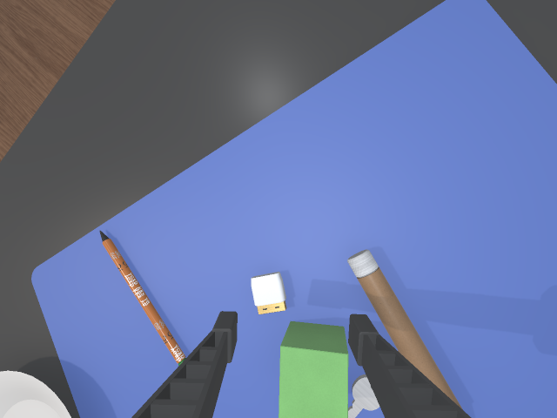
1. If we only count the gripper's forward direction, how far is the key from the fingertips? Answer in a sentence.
The key lies ahead of the gripper tips, along the gripper axis, by 0.02 m.
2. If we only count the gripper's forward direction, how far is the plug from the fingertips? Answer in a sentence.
The plug lies ahead of the gripper tips, along the gripper axis, by 0.04 m.
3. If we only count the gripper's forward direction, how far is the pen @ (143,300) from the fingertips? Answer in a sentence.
The pen @ (143,300) lies ahead of the gripper tips, along the gripper axis, by 0.06 m.
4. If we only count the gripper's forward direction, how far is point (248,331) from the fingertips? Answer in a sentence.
Point (248,331) lies ahead of the gripper tips, along the gripper axis, by 0.05 m.
